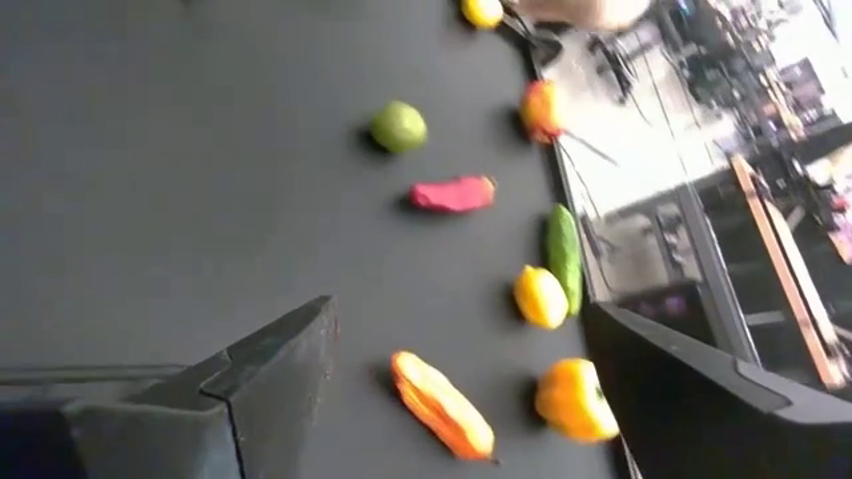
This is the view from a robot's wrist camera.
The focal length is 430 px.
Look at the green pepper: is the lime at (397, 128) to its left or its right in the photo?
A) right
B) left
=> B
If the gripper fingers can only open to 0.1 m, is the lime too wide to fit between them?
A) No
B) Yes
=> A
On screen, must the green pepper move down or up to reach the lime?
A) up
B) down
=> A
